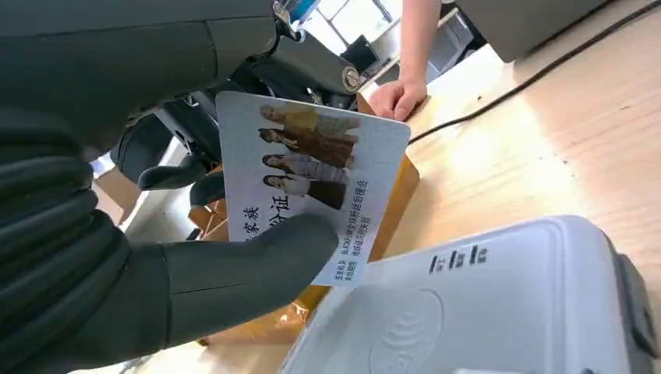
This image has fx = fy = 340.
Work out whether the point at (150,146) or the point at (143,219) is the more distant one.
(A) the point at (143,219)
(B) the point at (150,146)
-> (A)
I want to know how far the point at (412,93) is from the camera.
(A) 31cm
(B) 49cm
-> (B)
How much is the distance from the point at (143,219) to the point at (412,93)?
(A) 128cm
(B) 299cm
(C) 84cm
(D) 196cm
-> (A)
